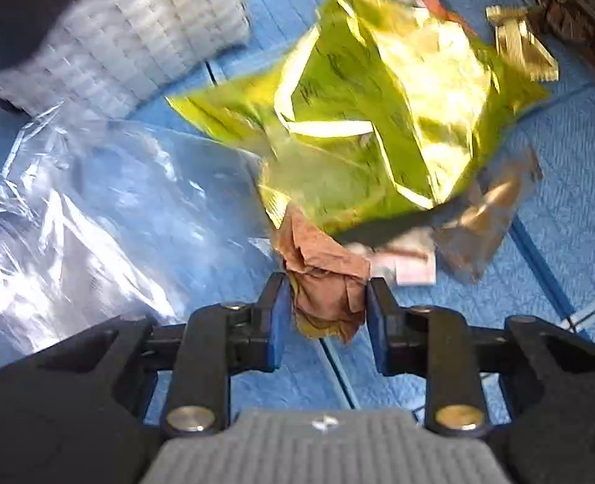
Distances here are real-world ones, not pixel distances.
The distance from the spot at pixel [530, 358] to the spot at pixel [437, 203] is 132mm.
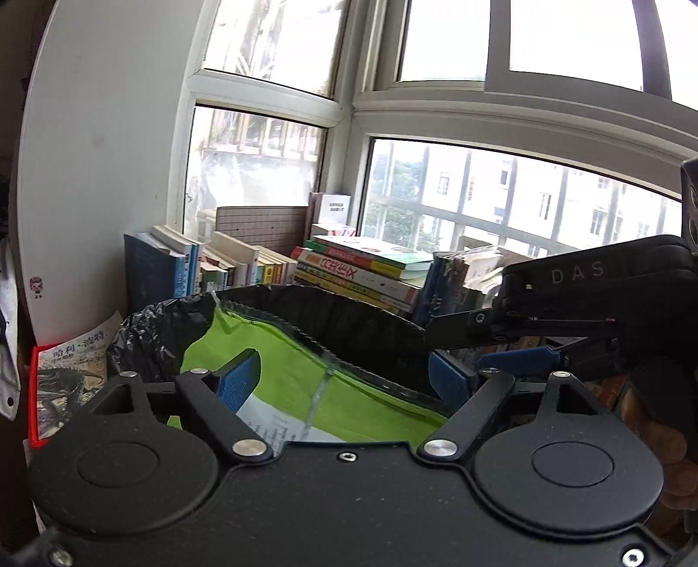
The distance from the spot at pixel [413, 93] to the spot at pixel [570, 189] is 405mm.
